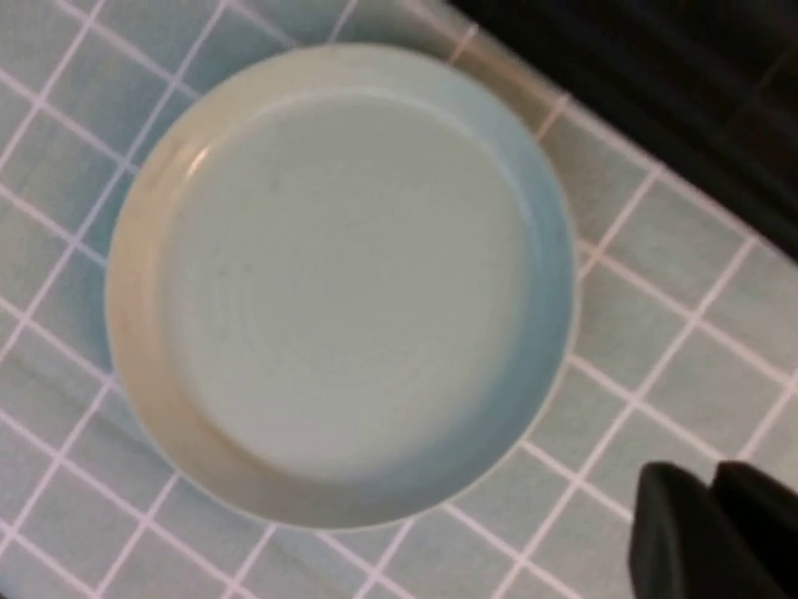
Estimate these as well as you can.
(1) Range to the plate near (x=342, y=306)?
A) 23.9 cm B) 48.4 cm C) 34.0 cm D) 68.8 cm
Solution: C
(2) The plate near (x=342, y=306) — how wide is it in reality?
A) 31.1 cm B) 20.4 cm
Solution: B
